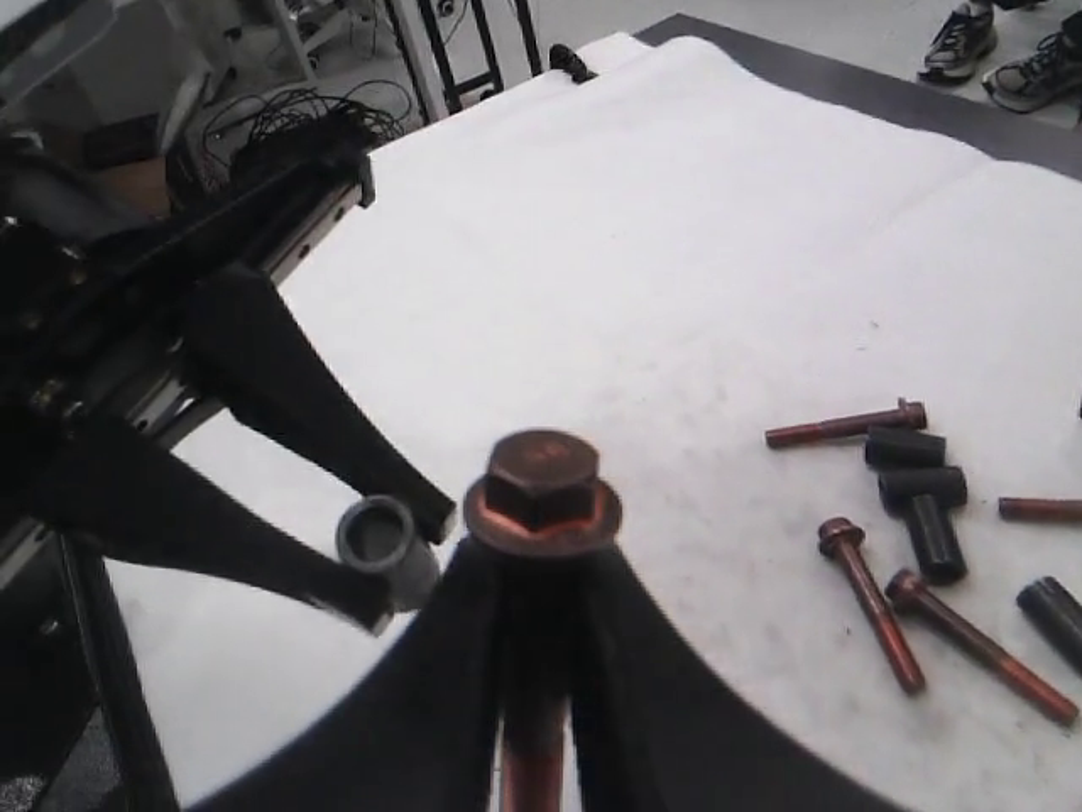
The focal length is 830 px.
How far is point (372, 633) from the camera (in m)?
0.18
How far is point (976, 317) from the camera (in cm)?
45.8
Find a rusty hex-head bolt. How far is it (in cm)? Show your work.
Location: (538, 503)
Endpoints: (467, 493), (614, 493)
Apparent span = 614 - 467 = 147 px
Physical span ~ 1.9 cm
Distance from the camera = focal length * physical span / apparent span = 830 * 1.9 / 147 = 10.7 cm
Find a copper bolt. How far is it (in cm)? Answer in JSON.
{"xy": [839, 537], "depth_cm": 36.0}
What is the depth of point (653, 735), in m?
0.07
